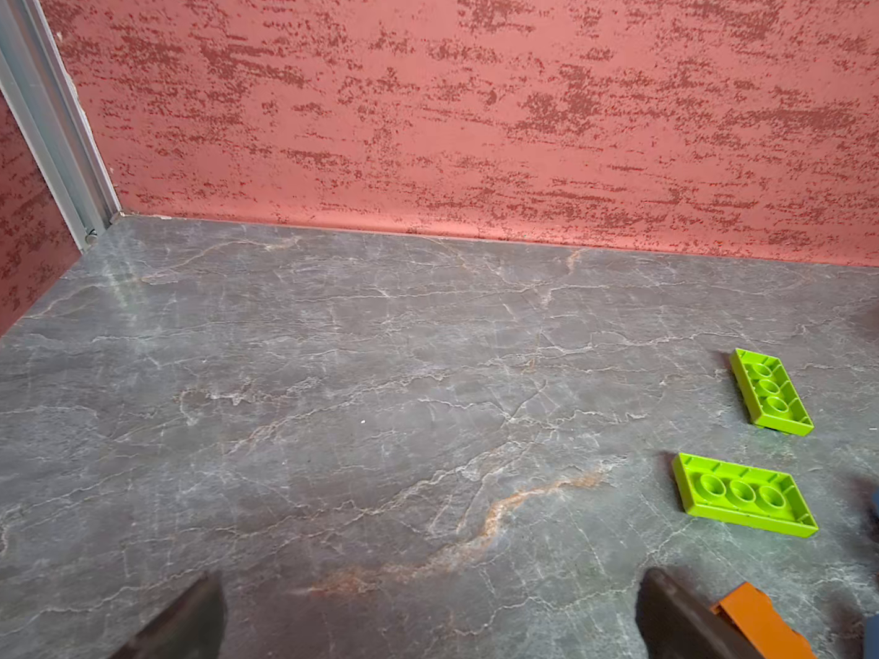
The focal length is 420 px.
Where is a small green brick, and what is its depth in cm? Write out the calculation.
Pixel: (727, 491)
Endpoints: (676, 481), (807, 508)
Size in pixels = √((807 − 676)² + (508 − 481)²) = 134 px
Physical size ≈ 7.0 cm
Depth = focal length × physical size / size in pixels = 420 × 7.0 / 134 = 21.9 cm
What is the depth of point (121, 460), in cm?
21.9
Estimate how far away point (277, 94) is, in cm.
36.0
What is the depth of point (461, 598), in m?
0.189
